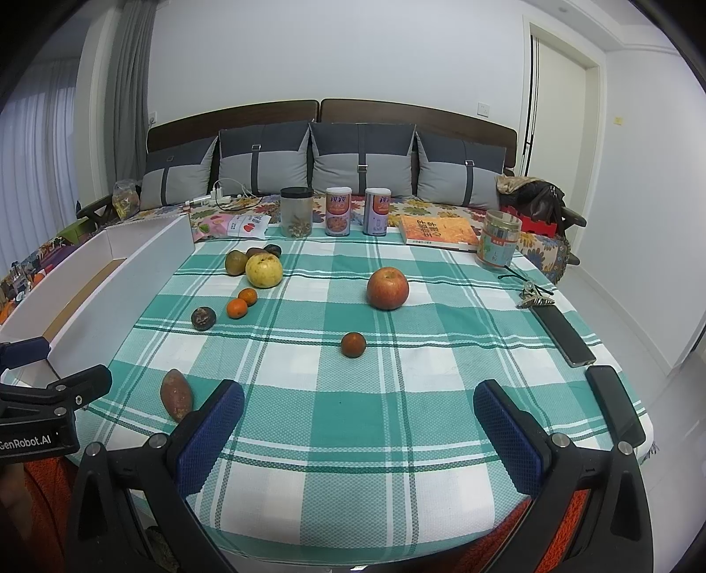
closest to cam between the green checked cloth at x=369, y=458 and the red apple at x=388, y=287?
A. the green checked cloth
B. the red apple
A.
